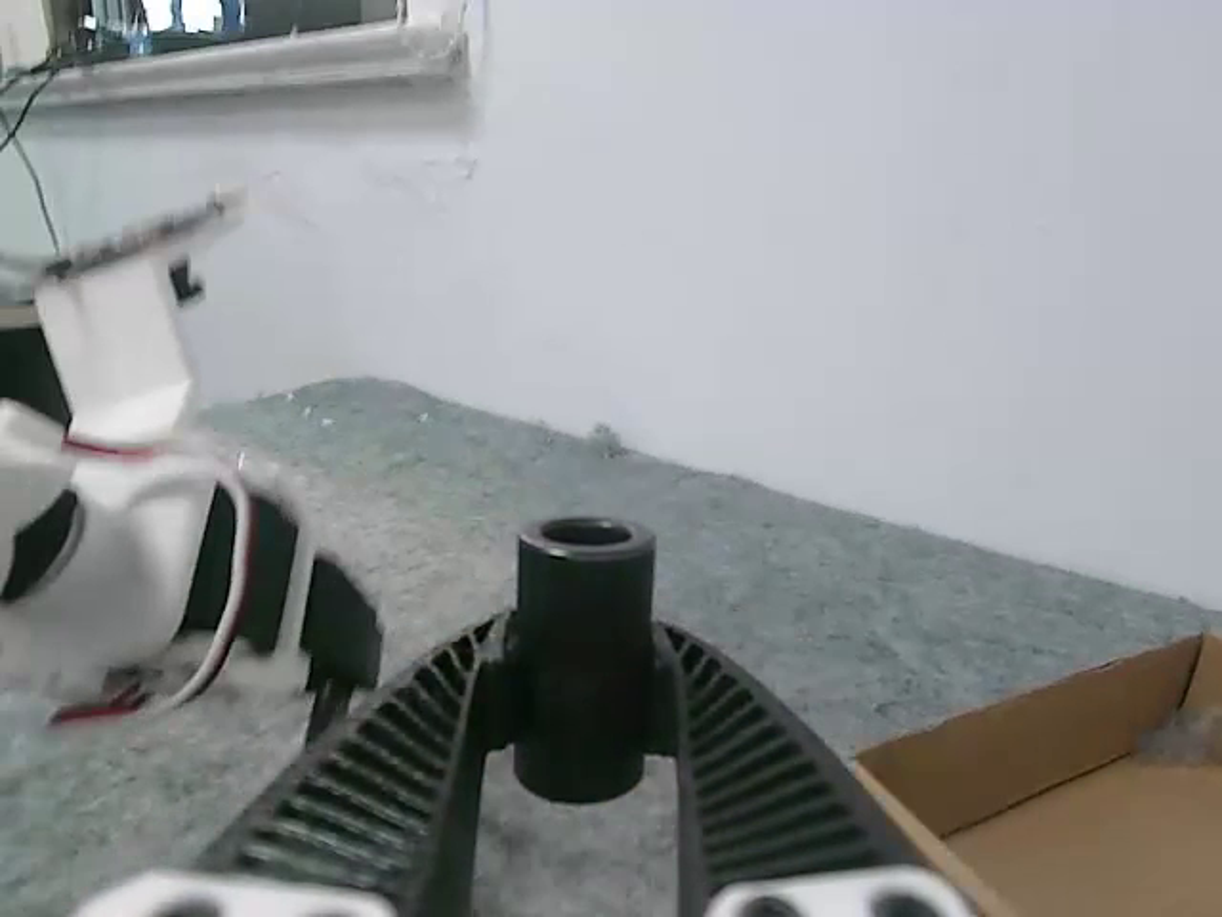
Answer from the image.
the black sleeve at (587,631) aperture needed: 2 cm
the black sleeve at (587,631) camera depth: 11 cm
